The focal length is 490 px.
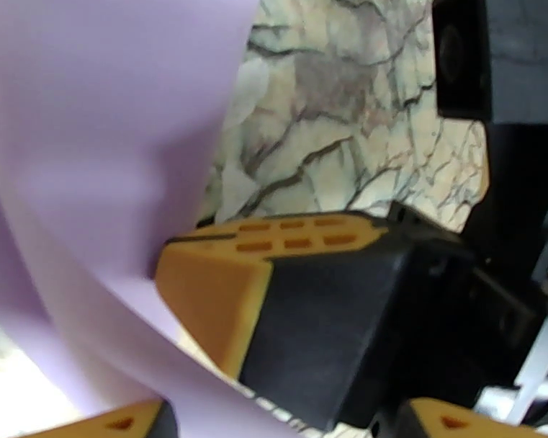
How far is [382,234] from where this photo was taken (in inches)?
5.20

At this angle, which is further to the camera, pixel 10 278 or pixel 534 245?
pixel 534 245

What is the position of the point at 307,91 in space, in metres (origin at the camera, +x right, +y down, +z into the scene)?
(0.014, -0.054, 0.198)

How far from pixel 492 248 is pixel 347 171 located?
111mm

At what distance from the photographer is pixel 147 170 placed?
0.442ft

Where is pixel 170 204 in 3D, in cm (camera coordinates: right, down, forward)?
(-3.2, -0.4, 14.5)

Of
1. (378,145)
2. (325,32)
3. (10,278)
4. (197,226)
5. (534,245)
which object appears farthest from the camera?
(378,145)

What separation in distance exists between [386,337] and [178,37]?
10.4 centimetres

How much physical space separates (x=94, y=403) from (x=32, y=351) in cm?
2.5

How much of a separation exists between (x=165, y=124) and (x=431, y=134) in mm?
280

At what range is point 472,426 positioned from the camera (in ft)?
0.24

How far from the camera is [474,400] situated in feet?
0.34

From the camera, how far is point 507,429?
7.1cm

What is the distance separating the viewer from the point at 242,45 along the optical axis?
0.16 m

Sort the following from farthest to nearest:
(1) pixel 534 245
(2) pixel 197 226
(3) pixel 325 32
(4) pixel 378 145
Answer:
(4) pixel 378 145
(3) pixel 325 32
(2) pixel 197 226
(1) pixel 534 245

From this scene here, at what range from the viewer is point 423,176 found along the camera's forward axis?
0.36 m

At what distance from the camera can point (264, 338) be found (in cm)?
12.1

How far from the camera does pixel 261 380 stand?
12.4 centimetres

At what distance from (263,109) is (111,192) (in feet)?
0.24

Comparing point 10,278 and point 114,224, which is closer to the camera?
point 10,278

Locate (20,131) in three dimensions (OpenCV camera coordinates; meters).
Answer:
(-0.059, -0.019, 0.098)

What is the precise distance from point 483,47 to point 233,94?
0.276ft

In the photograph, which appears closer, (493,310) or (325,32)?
(493,310)
